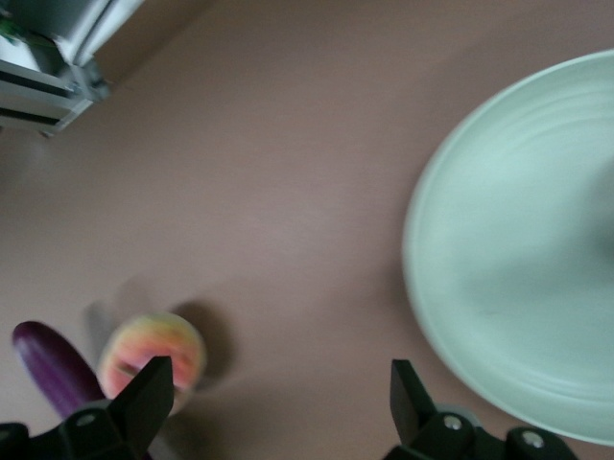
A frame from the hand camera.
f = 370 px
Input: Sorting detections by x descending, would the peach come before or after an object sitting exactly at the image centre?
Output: after
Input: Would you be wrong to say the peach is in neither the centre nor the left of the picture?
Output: yes
